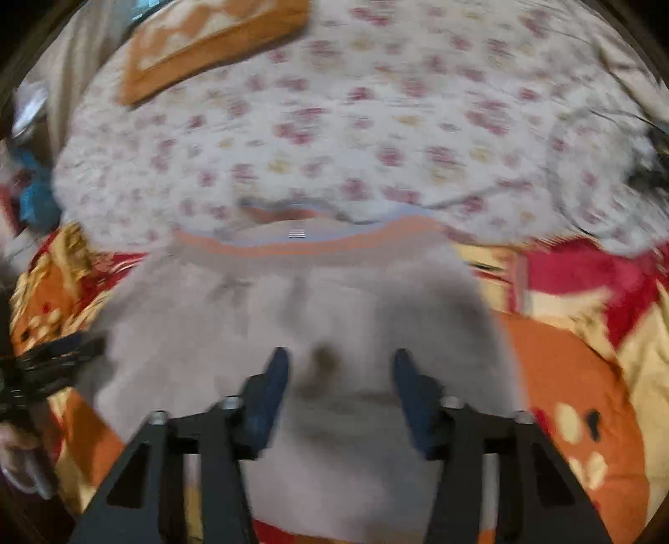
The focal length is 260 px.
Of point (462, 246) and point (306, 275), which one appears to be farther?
point (462, 246)

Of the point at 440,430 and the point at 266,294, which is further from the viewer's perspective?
the point at 266,294

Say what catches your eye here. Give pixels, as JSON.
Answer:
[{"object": "cushion", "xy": [209, 46]}]

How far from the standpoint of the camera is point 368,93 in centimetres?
26.7

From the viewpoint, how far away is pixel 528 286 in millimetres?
226

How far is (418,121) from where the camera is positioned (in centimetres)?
26.1

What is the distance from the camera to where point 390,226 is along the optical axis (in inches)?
9.45

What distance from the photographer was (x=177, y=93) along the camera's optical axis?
270 mm

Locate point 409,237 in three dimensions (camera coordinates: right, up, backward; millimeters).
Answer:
(65, 45, -229)

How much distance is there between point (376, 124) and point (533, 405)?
341mm

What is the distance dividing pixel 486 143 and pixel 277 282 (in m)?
0.300

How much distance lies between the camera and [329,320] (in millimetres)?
201

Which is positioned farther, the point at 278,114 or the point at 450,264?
the point at 278,114

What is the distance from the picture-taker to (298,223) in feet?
0.913

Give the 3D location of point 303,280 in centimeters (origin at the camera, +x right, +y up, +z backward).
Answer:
(-3.3, 0.5, -23.2)

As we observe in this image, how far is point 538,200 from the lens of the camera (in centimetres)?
25.1

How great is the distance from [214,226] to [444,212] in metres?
0.316

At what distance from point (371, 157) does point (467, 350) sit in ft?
0.780
